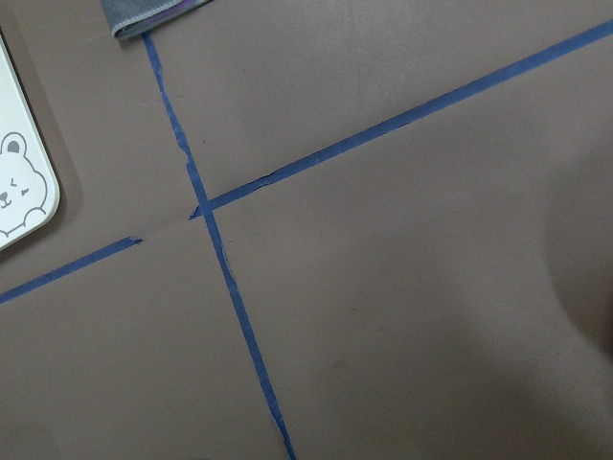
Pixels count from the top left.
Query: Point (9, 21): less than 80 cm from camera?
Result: Yes.
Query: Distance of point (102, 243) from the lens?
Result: 43.8 cm.
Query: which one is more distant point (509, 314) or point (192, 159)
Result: Point (192, 159).
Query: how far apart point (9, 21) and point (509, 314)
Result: 57.0 cm.
